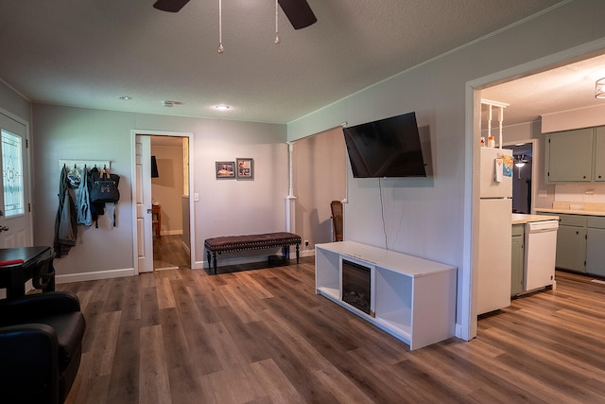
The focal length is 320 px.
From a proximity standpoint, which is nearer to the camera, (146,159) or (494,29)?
(494,29)

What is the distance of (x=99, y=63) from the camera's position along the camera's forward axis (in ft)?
9.44

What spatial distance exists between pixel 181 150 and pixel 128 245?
4527 mm

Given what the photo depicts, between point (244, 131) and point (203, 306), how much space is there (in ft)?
9.89

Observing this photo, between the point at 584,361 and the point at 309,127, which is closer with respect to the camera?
the point at 584,361

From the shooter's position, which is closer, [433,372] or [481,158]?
[433,372]

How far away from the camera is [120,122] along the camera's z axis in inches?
182

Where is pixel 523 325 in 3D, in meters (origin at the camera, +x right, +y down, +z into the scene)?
(2.04, 1.14, 2.97)

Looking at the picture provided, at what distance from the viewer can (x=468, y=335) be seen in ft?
8.79

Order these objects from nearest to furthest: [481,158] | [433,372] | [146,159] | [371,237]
[433,372] → [481,158] → [371,237] → [146,159]

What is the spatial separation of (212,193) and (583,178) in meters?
5.69

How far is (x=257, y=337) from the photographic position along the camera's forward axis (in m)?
2.79

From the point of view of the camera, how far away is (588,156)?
4.74m

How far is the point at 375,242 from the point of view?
3646 mm

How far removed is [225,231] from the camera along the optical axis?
537 centimetres

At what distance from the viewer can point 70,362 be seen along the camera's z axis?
185 cm

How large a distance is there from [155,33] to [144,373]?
95.3 inches

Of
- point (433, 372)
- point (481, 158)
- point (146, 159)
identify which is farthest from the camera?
point (146, 159)

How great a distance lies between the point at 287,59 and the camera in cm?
281

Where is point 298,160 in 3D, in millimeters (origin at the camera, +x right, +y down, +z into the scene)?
(-78, -762, 5895)

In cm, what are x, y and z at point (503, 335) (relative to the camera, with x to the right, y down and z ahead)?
(174, 115, 278)

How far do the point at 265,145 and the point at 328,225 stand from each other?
6.45ft

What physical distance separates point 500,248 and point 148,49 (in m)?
3.67
